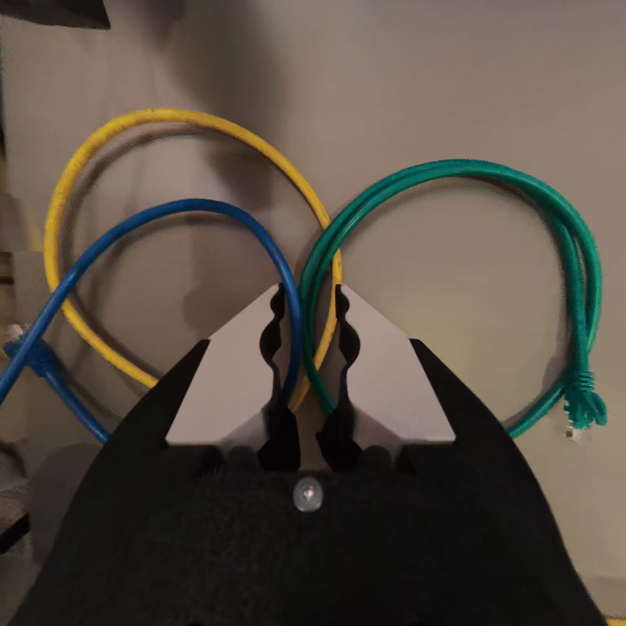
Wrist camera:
1. Point (x=234, y=360) is how far from the camera? (Unit: centimeters) Answer in a sentence.
The distance between the lens and point (x=234, y=360) is 8.5 centimetres.
2. How much distance separates the camera from point (x=471, y=335)? (Unit: centimeters) Answer in a sentence.
In camera coordinates, point (x=471, y=335) has a depth of 16.0 centimetres.
3. Report the depth value at point (x=253, y=330). (Unit: centimeters) Answer in a sentence.
The image puts point (x=253, y=330) at a depth of 9.8 centimetres.
